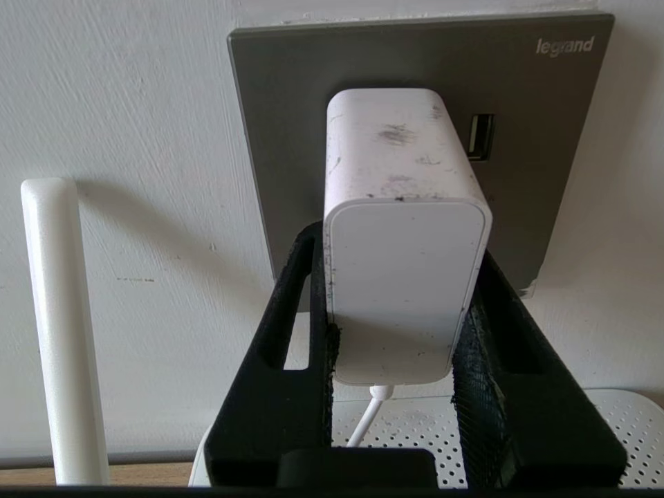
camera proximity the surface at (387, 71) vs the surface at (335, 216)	The surface at (335, 216)
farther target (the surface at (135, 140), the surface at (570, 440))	The surface at (135, 140)
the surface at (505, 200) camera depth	4.9 inches
